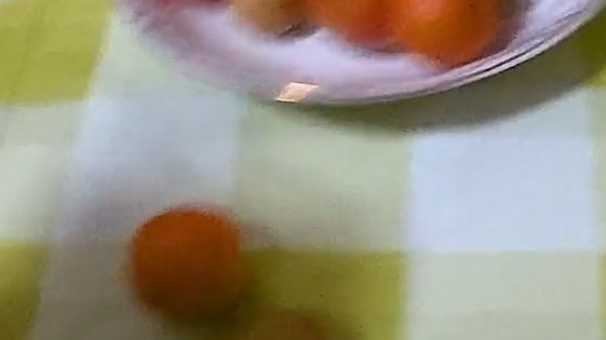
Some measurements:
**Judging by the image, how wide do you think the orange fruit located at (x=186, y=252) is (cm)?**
3.3 cm

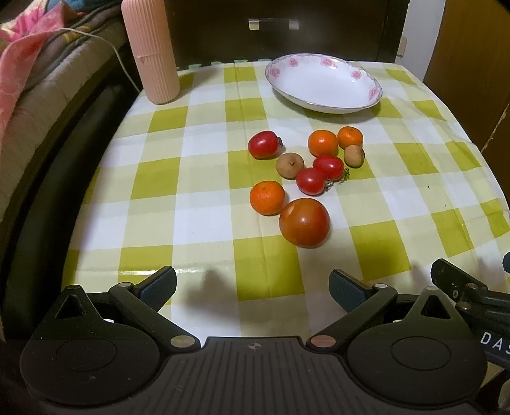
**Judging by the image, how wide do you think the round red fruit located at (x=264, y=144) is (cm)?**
3.8 cm

